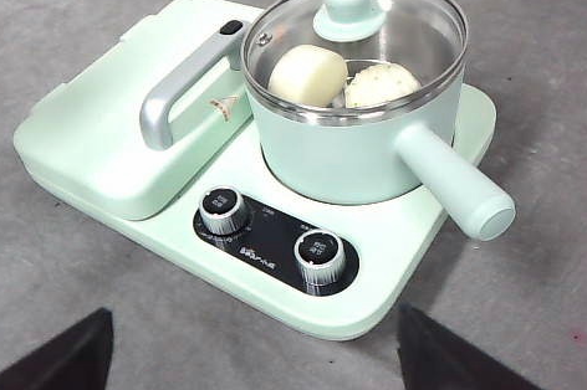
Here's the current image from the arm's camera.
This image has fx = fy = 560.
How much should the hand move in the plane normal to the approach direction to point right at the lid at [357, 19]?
Right: 0.07 meters, up: 0.04 meters
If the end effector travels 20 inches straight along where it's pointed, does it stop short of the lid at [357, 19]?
No
